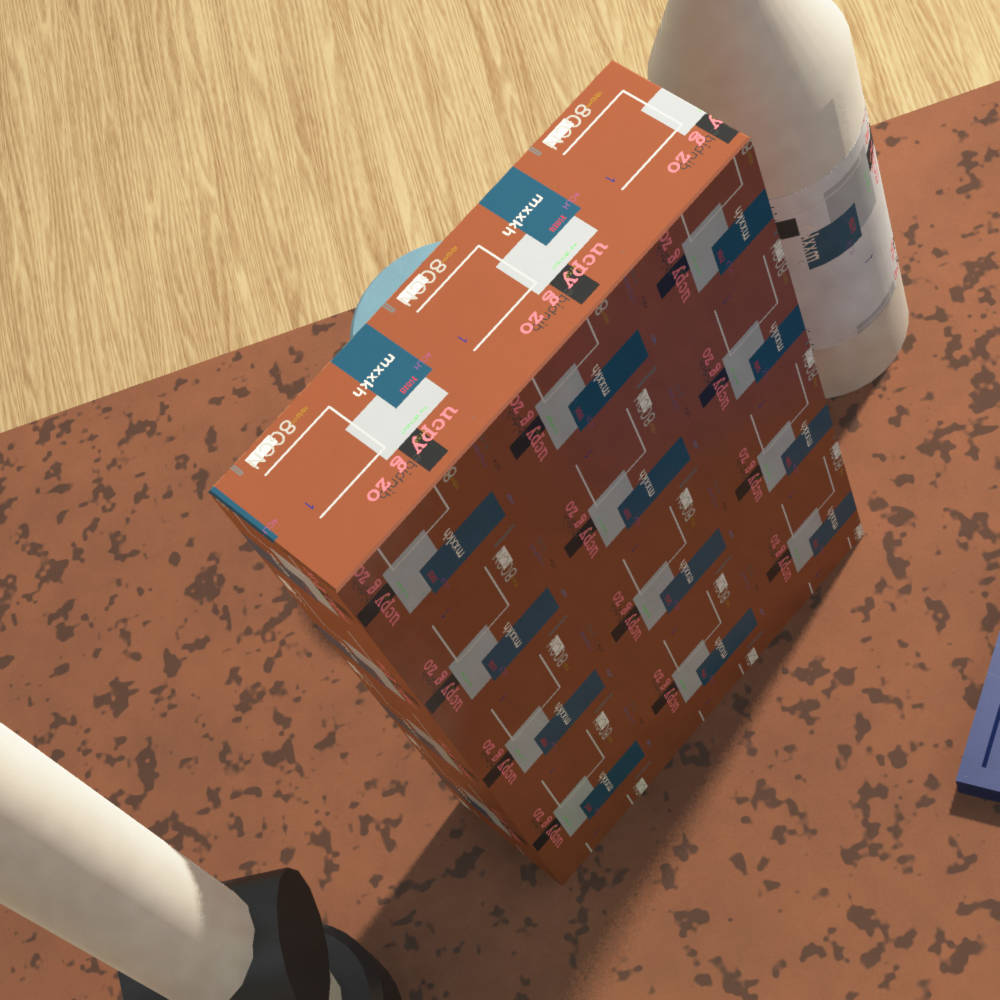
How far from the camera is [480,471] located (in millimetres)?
685

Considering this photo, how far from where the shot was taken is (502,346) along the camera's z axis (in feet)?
2.252

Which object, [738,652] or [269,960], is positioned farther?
[738,652]

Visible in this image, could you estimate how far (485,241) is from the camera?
0.707 m

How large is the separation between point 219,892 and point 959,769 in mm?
291

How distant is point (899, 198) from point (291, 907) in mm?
429

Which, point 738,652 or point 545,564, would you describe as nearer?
point 545,564

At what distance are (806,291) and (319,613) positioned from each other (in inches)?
10.54

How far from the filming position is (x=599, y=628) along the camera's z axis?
800mm

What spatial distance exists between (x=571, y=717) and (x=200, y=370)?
1.073 ft

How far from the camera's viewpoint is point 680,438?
76.9cm

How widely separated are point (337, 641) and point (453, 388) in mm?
125

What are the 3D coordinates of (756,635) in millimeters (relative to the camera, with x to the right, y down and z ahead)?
(103, 55, 907)

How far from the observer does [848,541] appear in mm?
925

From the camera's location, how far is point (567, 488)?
73.0cm

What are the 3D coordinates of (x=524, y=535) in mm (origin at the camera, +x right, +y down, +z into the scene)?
(8, 11, 726)

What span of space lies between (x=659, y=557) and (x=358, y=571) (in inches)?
6.77

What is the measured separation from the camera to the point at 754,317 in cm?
76.2

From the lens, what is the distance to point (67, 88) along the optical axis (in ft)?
6.713

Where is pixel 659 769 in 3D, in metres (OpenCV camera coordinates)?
(0.064, 0.108, 0.906)
